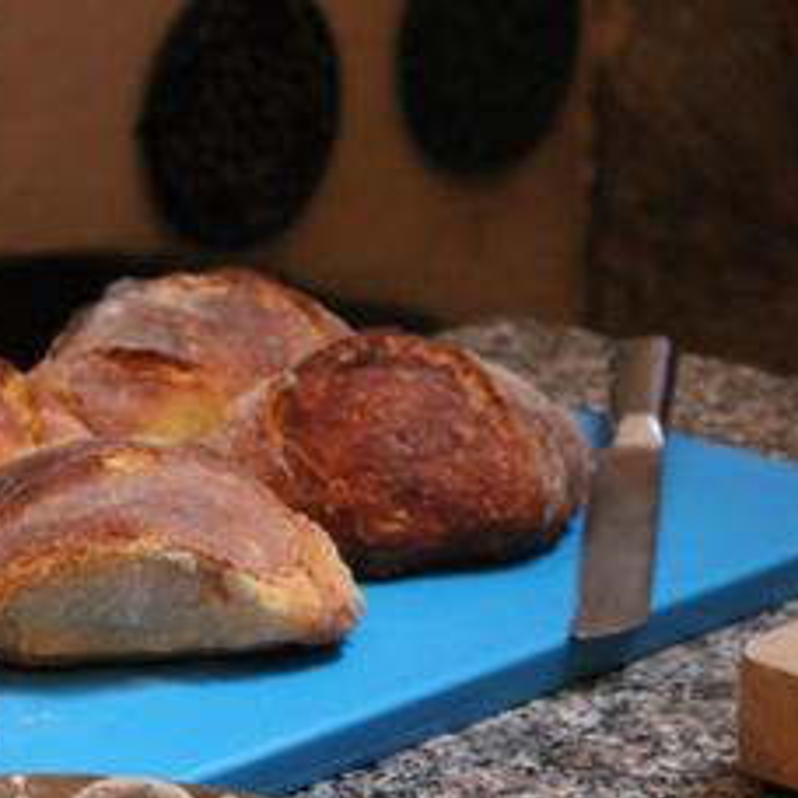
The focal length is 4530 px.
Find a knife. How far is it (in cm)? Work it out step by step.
Location: (624, 495)
Endpoints: (600, 638), (649, 341)
Size in the image = √((649 - 600)² + (638 - 341)²) = 301 px
Physical size ≈ 13.7 cm
Distance from the camera = focal length · physical size / size in the image = 4530 · 13.7 / 301 = 206.2 cm
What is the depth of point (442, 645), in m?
1.96
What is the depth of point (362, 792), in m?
1.83
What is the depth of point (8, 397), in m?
2.11
